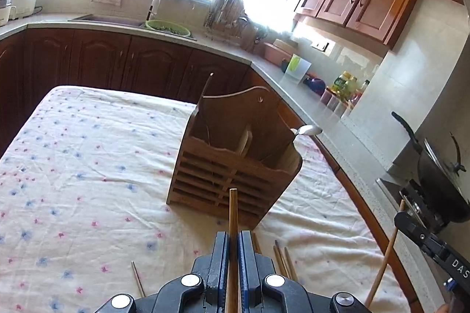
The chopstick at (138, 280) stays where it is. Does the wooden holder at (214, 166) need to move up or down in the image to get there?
down

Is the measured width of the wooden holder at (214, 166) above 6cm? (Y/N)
Y

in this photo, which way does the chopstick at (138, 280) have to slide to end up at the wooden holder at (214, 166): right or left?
right

